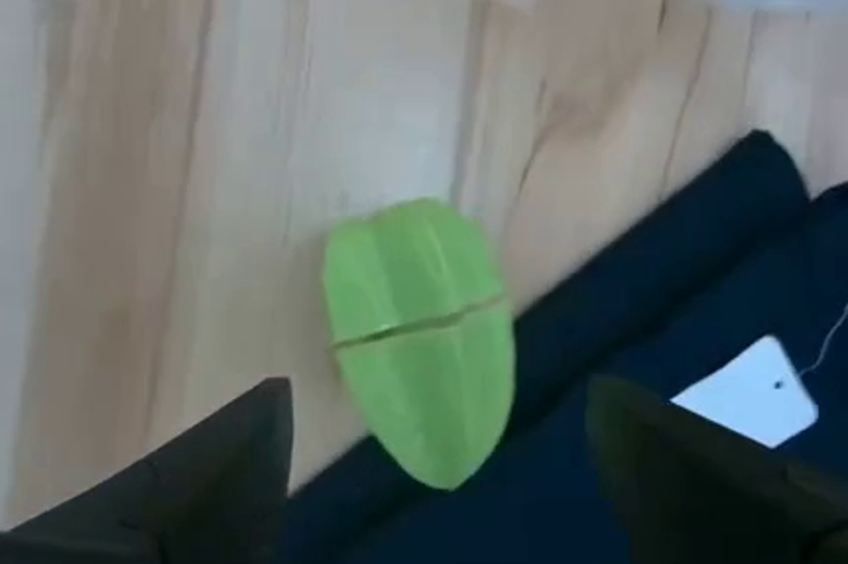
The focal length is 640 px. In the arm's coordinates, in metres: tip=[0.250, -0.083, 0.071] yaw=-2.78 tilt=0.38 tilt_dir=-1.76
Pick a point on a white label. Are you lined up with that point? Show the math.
White label: pixel (742, 395)
Spot straight below the gripper: (377, 357)
Error right in the image ≈ 0.130 m
Error up in the image ≈ -0.019 m
Image right, in the arm's axes = (cos(yaw), sin(yaw)) = (cos(-2.78), sin(-2.78)) = (-0.935, -0.354)
Image up, in the arm's axes = (-sin(yaw), cos(yaw)) = (0.354, -0.935)
Move = error right × image right + error up × image up = 0.130 × (-0.935, -0.354) + (-0.019) × (0.354, -0.935) = (-0.128, -0.028) m
Target = tip + move = (0.250, -0.083) + (-0.128, -0.028) = (0.122, -0.111) m
Distance to move = √((-0.128)² + (-0.028)²) = 0.131 m
Lined up (within 0.02 m)? 0.131 ≥ 0.02, so no
